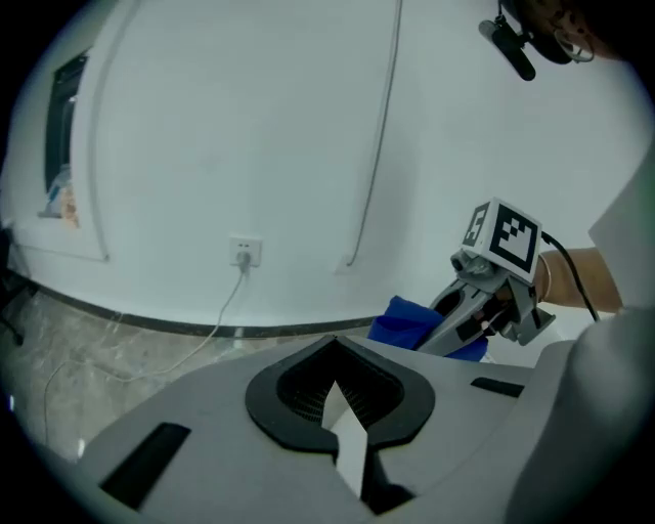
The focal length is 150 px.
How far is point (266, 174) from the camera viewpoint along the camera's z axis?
330mm

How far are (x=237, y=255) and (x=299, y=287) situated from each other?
22.9 cm

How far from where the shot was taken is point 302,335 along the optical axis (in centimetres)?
67.1

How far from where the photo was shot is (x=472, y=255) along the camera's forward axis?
0.14m

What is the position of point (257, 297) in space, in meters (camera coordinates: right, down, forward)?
(-0.249, 0.125, 0.495)

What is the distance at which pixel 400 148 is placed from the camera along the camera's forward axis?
0.38 meters

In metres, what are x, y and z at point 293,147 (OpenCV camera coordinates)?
(-0.088, -0.273, 0.316)

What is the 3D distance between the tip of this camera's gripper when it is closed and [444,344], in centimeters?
11.6

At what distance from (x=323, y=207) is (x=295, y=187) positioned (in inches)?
3.74

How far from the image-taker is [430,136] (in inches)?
14.59

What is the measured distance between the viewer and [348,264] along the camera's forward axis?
551 mm

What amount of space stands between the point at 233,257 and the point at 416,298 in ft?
3.22

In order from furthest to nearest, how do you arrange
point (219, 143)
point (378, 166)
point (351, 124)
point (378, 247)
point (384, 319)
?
point (378, 247)
point (378, 166)
point (351, 124)
point (219, 143)
point (384, 319)

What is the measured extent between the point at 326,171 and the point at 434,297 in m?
0.85

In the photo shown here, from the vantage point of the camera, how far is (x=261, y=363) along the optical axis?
0.223 ft

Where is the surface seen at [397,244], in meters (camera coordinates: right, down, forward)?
(0.270, -0.069, 0.582)

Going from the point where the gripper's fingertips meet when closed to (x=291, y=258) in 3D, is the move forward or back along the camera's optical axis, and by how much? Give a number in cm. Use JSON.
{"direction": "forward", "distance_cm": 35.5}

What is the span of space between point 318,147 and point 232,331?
2.269ft

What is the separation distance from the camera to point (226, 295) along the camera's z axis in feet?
1.48

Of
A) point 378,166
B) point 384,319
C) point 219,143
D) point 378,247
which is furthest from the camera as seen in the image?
point 378,247

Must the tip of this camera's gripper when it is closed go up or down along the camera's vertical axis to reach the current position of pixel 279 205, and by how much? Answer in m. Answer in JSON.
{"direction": "up", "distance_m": 0.200}

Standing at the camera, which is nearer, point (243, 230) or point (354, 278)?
point (243, 230)

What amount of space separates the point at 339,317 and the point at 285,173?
0.62 m

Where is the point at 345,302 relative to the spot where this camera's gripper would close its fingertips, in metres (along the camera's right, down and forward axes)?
(0.060, 0.126, 0.545)

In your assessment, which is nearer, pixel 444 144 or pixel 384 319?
pixel 384 319

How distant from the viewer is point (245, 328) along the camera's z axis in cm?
53.4

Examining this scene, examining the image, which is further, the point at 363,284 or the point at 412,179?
the point at 363,284
